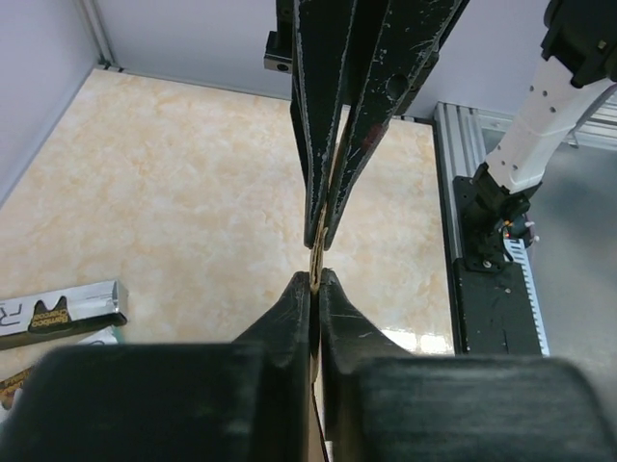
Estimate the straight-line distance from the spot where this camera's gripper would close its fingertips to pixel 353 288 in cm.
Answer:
43.6

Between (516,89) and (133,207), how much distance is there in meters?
0.787

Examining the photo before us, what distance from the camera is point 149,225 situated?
0.586 meters

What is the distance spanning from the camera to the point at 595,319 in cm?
59.7

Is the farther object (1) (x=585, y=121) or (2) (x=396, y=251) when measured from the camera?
(1) (x=585, y=121)

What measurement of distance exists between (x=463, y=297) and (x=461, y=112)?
448 millimetres

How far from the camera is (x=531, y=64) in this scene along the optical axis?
73.5 cm

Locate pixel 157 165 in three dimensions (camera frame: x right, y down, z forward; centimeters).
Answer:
(-27.0, -11.5, 64.9)

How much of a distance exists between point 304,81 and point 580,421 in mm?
131

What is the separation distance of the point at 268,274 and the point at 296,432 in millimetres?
510

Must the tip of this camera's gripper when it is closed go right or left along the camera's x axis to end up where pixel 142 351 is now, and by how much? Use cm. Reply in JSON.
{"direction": "left", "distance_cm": 1.6}

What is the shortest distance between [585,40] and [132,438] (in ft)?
1.485

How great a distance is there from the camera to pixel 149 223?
587 millimetres

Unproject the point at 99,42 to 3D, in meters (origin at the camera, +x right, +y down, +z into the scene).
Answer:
(-0.438, -0.387, 0.763)

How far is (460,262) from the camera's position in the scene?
618mm

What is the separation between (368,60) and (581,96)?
1.197 ft

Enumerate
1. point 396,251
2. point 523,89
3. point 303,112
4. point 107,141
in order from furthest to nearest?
point 523,89, point 107,141, point 396,251, point 303,112

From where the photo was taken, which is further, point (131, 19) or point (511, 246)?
point (131, 19)

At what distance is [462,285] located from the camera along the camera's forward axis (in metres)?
0.597

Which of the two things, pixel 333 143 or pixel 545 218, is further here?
pixel 545 218

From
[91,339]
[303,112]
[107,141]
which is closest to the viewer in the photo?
[303,112]

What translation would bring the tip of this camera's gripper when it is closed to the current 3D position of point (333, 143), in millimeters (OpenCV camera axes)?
(7, -54, 1)

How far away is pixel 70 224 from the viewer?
56.9 cm

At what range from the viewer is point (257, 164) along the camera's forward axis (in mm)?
679

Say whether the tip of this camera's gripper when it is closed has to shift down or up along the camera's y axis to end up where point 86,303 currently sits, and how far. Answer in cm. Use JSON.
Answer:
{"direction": "down", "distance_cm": 7.2}

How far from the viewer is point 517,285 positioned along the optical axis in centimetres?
60.9

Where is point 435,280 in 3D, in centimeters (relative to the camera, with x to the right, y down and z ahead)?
(19.5, 7.8, 60.2)
